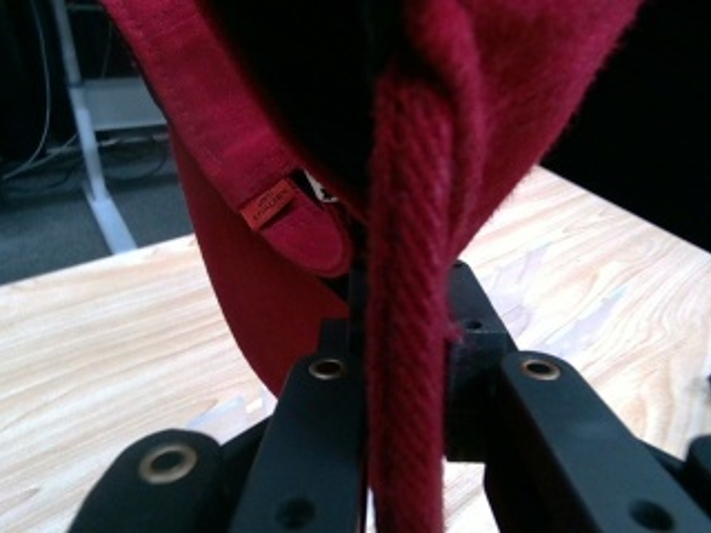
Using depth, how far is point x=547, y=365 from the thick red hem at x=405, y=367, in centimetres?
2.9 centimetres
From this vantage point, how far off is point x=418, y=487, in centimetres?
6.2 centimetres
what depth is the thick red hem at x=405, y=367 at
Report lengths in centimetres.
6.0 centimetres
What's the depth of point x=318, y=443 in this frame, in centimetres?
6.1 centimetres
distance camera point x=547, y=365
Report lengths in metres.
0.075 metres
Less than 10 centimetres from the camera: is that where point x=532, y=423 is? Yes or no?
yes
